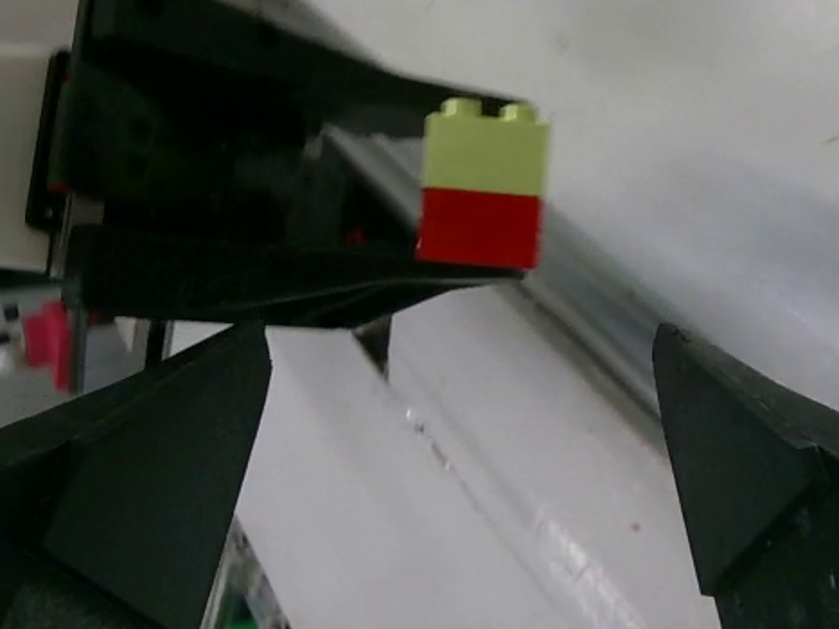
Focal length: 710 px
Query: Question for the scene: gripper goes 0.1 meters ahead in its facing direction — is the yellow brick at (473, 151) still beyond it? (yes/no)
Result: No.
